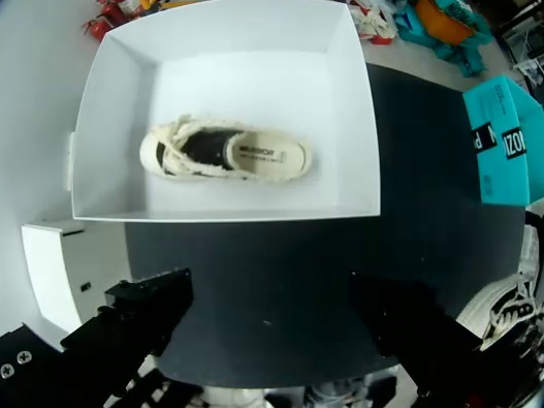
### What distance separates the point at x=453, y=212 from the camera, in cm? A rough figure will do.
About 35 cm.

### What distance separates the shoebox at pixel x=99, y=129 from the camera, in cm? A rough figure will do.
About 25 cm.

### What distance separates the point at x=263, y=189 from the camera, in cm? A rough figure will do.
About 34 cm.

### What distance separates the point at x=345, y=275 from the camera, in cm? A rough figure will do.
About 35 cm.

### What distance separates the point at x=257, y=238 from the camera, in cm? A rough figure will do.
About 35 cm.

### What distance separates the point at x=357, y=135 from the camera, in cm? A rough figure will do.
About 25 cm.

